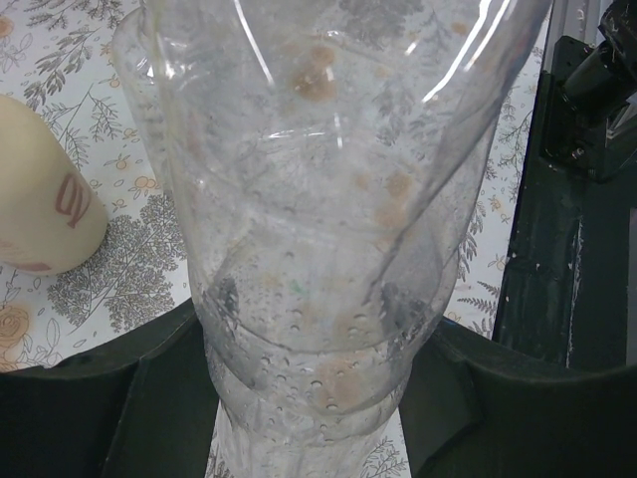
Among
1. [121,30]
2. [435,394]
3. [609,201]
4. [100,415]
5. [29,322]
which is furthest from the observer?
[609,201]

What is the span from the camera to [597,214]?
0.399 m

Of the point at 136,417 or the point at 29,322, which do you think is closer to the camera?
the point at 136,417

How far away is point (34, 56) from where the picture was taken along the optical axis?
0.354 metres

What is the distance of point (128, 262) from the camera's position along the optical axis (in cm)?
30.2

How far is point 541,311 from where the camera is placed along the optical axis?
1.148 feet

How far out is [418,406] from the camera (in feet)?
0.339

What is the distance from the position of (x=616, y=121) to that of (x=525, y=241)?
216mm

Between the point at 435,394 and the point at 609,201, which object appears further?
the point at 609,201

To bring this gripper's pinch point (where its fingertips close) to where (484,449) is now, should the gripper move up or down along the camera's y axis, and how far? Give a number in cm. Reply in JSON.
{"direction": "down", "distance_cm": 1.7}

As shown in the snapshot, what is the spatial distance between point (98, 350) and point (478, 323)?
316 millimetres

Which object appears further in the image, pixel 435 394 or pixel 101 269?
pixel 101 269

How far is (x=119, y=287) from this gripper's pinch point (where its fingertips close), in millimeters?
204

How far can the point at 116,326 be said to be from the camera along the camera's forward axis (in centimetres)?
28.4

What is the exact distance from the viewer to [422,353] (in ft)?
0.322

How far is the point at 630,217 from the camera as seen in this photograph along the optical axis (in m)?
0.405

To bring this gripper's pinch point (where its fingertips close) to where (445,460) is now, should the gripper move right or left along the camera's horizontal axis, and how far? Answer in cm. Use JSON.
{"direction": "right", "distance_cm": 3.0}

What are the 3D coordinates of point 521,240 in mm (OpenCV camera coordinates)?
(202, -2, 373)

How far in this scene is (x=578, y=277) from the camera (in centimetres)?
36.7

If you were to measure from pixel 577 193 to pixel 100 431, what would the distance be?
0.473 metres

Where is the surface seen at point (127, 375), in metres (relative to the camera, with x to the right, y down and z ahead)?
(-0.033, 0.024, 0.069)

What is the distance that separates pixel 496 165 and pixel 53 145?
381mm

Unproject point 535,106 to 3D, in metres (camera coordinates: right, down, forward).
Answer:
(0.258, -0.156, 0.442)

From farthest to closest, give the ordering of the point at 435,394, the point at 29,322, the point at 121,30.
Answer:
1. the point at 29,322
2. the point at 121,30
3. the point at 435,394

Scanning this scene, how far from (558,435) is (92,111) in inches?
15.65

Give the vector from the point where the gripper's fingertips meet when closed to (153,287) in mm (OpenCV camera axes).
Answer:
(-119, 16, 149)

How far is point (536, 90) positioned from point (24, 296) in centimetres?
54.9
